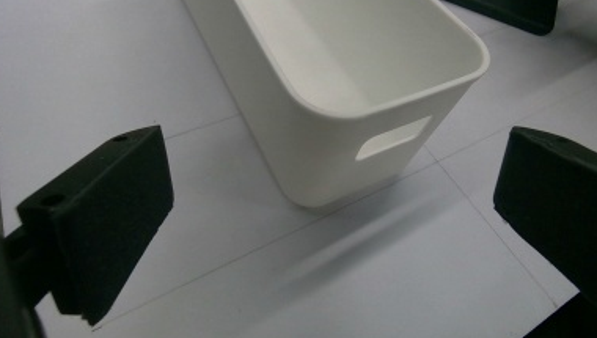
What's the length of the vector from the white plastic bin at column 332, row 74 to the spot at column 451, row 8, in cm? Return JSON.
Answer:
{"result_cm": 17}
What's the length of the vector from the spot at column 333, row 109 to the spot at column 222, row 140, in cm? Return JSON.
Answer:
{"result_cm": 8}
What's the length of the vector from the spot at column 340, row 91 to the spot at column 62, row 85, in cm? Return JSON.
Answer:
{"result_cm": 19}
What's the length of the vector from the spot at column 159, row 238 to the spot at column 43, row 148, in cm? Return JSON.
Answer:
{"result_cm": 10}
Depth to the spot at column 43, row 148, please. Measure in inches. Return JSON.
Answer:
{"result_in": 8}
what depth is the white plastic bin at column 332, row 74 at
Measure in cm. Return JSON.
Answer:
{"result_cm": 26}
